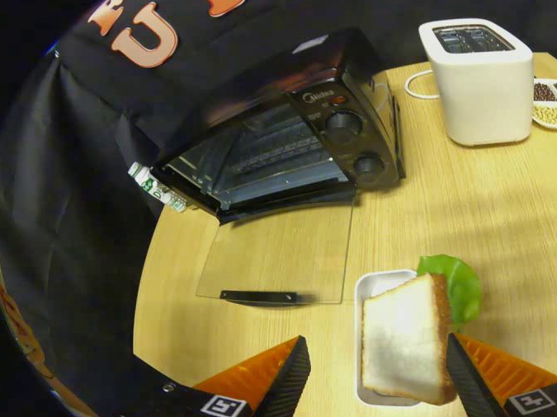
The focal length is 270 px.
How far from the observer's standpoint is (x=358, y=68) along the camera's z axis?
0.256 meters

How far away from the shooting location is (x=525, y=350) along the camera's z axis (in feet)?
0.452

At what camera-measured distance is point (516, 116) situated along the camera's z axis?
21.5 centimetres

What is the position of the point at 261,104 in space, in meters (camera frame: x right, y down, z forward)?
(-0.025, -0.119, 0.256)

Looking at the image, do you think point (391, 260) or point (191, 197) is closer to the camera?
point (391, 260)

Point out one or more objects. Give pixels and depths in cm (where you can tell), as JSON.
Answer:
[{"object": "white pop-up toaster", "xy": [484, 89], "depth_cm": 20.6}, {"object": "round wooden table", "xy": [537, 254], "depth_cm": 17.9}, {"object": "green lettuce leaf", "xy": [459, 288], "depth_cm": 14.7}, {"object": "black toaster oven", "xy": [286, 139], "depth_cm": 48.8}, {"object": "small white tray", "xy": [373, 288]}]

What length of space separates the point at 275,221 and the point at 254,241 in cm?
5.0

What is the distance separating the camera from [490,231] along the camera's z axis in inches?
8.96

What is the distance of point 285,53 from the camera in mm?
361

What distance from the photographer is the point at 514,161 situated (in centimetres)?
24.8

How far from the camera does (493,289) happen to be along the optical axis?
0.194m

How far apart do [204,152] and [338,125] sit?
0.963 feet

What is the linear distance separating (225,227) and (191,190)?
112 mm

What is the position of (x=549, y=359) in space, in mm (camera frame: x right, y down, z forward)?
(236, 166, 113)

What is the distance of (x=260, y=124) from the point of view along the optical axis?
54.1cm

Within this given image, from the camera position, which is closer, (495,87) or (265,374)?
(265,374)

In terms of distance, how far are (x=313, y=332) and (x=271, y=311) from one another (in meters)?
0.076

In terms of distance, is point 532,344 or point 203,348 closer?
point 532,344
